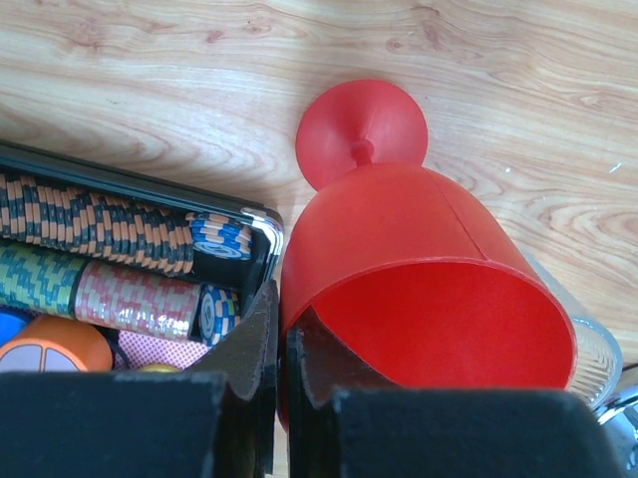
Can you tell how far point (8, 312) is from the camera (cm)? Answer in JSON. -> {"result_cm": 26.6}
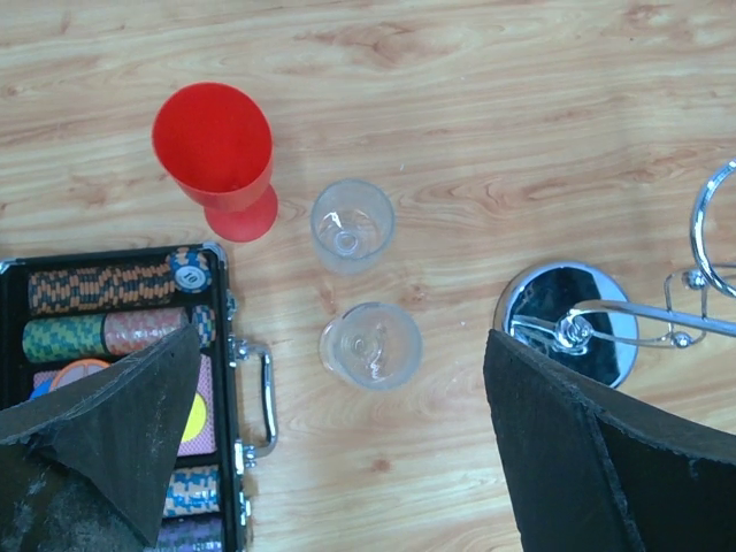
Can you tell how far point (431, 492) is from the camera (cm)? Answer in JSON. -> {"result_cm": 48.2}
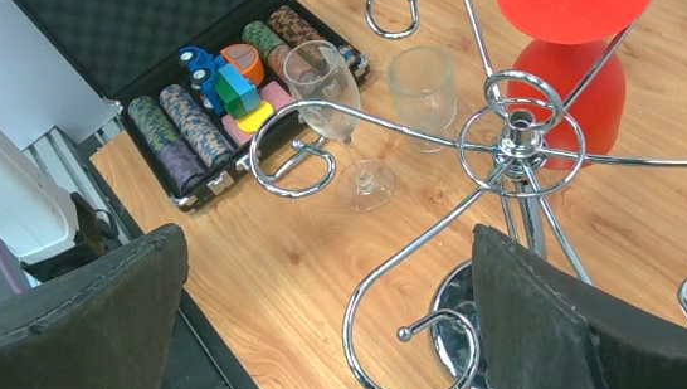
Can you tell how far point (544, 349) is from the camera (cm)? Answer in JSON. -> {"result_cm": 9.0}
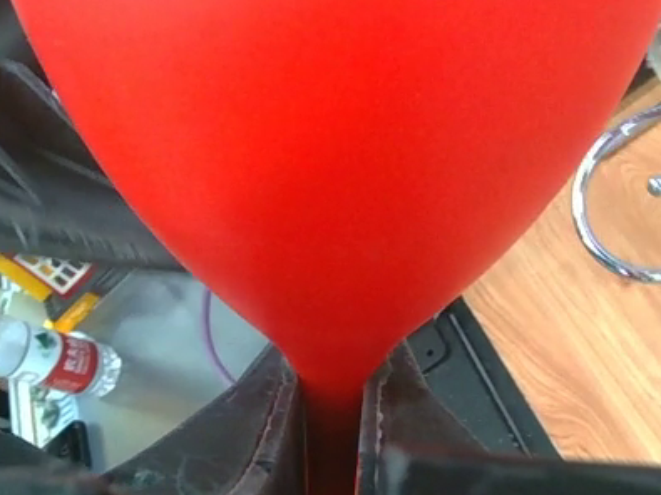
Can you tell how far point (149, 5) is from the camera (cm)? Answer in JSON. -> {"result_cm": 6.1}
